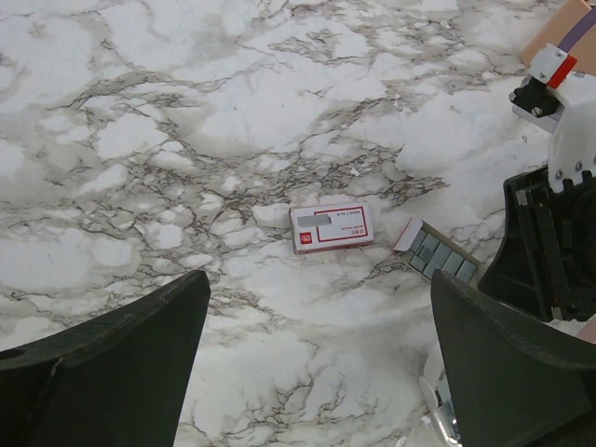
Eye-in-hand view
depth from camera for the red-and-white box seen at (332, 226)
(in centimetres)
About 34.1cm
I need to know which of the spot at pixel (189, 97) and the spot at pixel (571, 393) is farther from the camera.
The spot at pixel (189, 97)
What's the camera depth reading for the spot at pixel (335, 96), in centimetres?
About 39.1cm
